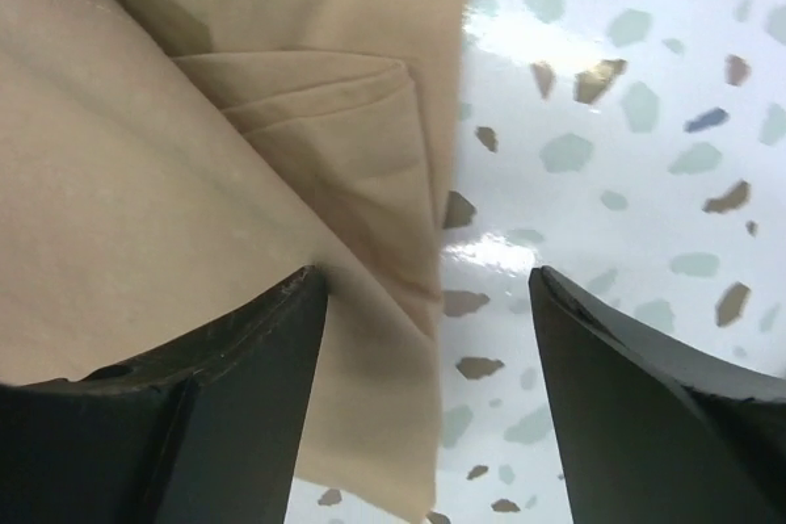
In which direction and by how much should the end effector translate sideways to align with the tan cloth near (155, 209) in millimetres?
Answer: Left by 85 mm.
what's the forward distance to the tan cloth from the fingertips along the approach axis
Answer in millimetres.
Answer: 23 mm.
